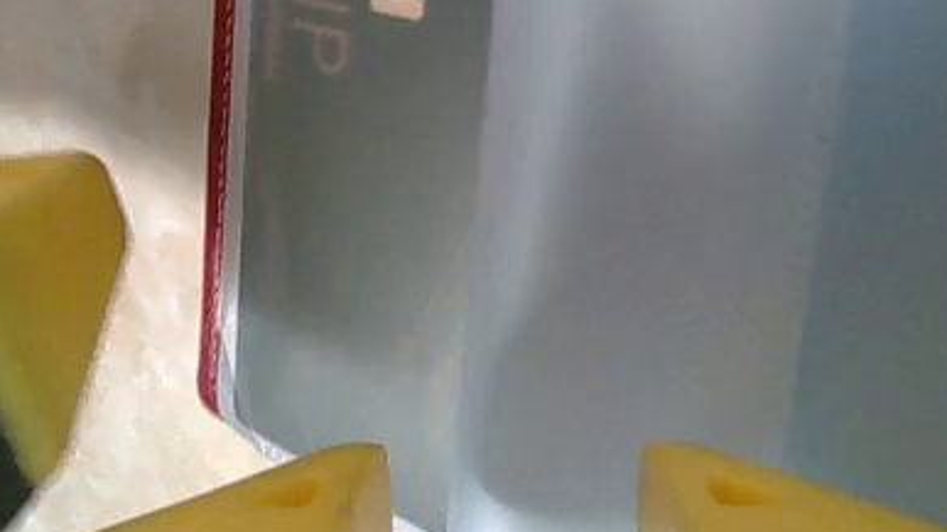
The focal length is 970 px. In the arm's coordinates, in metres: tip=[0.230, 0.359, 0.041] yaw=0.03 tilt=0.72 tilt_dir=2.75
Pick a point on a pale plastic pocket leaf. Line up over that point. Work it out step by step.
Pale plastic pocket leaf: pixel (545, 337)
Going straight down, the gripper lands at: (635, 405)
Error right in the image: about -0.012 m
Error up in the image: about 0.005 m
Image right, in the arm's axes = (cos(yaw), sin(yaw)) = (cos(0.03), sin(0.03)) = (1.000, 0.030)
Image up, in the arm's axes = (-sin(yaw), cos(yaw)) = (-0.030, 1.000)
Move = error right * image right + error up * image up = -0.012 * (1.000, 0.030) + 0.005 * (-0.030, 1.000) = (-0.012, 0.005) m
Goal = tip + move = (0.230, 0.359) + (-0.012, 0.005) = (0.218, 0.364) m
Length of the move = sqrt((-0.012)^2 + 0.005^2) = 0.013 m
Lined up already (within 0.02 m)? 0.013 < 0.02, so yes
